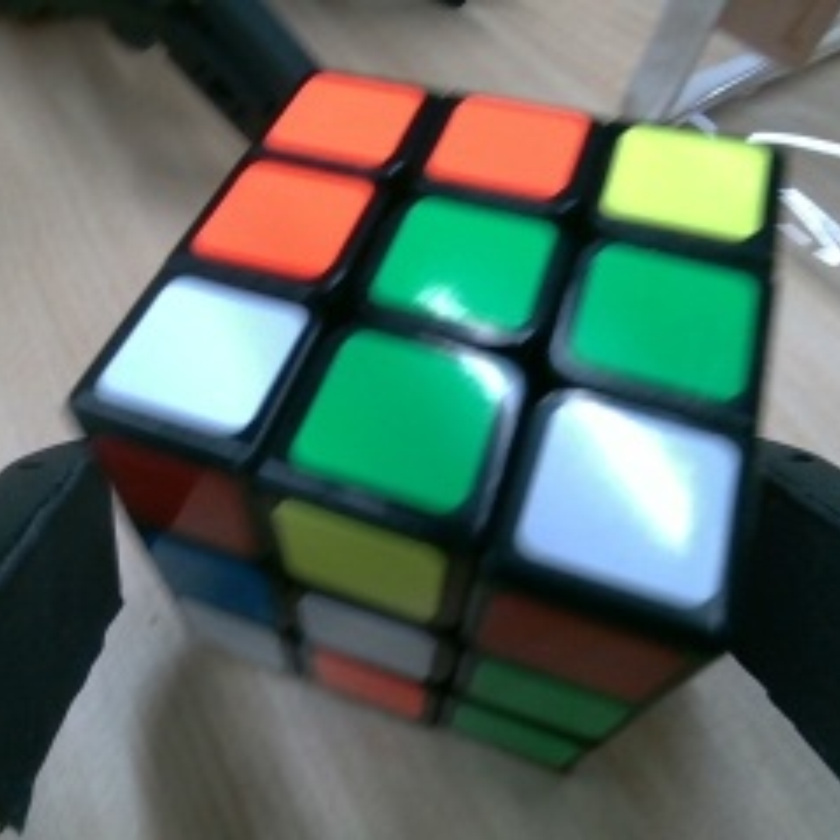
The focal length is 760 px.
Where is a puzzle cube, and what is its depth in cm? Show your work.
Pixel: (414, 400)
Endpoints: (104, 353), (751, 472)
Size in pixels = sqrt((751 - 104)^2 + (472 - 353)^2) = 658 px
True size ≈ 5.1 cm
Distance = focal length * true size / size in pixels = 760 * 5.1 / 658 = 5.9 cm
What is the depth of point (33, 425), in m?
0.134
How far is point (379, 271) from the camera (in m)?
0.066
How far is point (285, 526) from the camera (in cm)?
6.0
